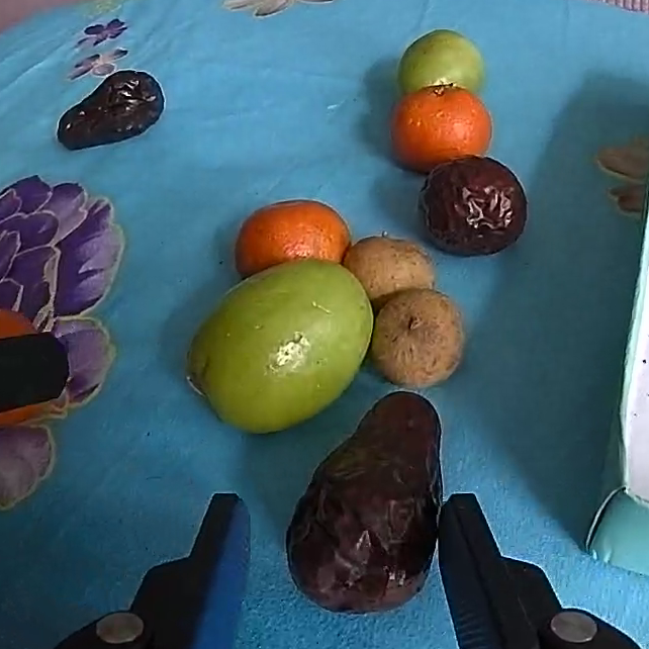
Q: Report the depth value at the round dark fruit at <473, 204>. (in centimeters) Leave out the unit.
A: 17.8
Q: How far away does the big green fruit at <283, 346> sit from the point where this was shot in centimeters? Leave out the unit.
A: 14.4
Q: In the real world, how wide is the round dark fruit at <473, 204> in centimeters? Leave out the unit.
A: 3.3
Q: Which is further into the scene, the small green fruit at <440, 60> or the dark wrinkled date-shaped fruit at <369, 518>?
A: small green fruit
